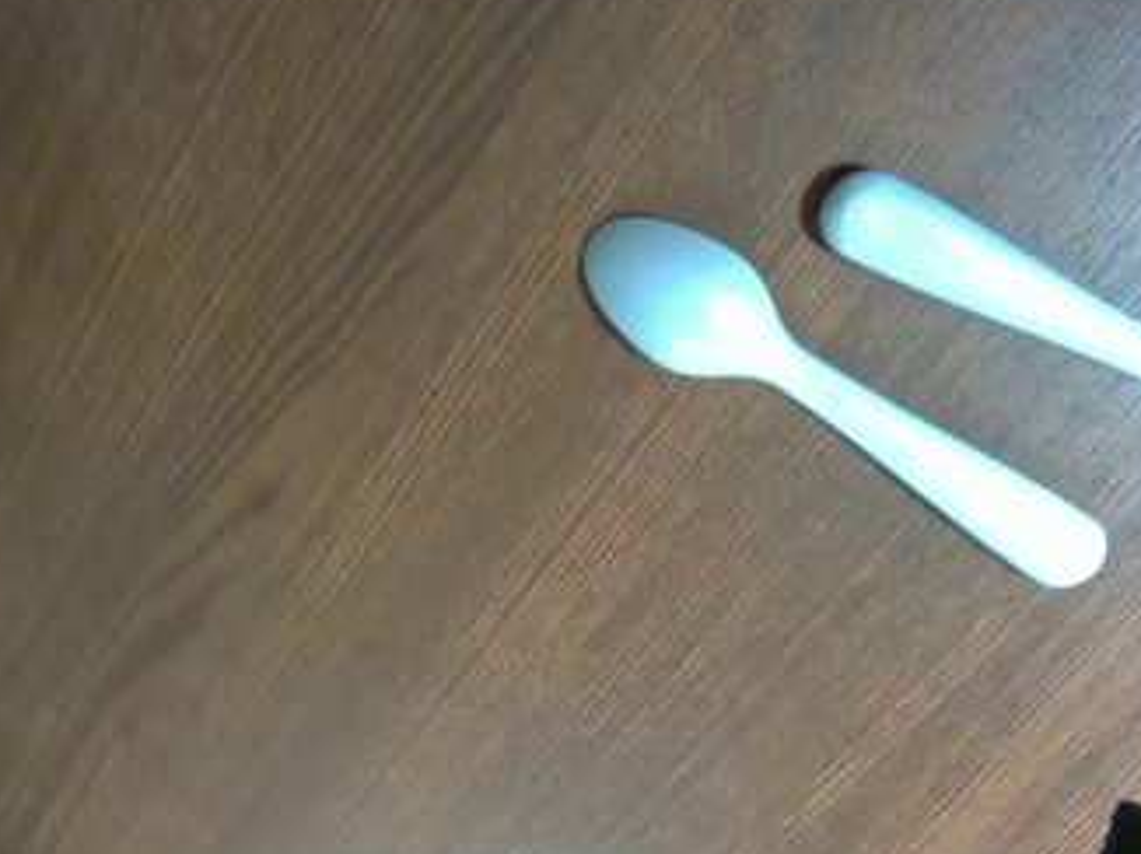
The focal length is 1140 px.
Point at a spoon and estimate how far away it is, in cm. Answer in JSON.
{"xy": [680, 292], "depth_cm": 28.2}
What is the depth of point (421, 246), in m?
0.295
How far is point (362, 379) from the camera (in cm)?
30.9
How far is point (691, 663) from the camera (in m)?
0.328
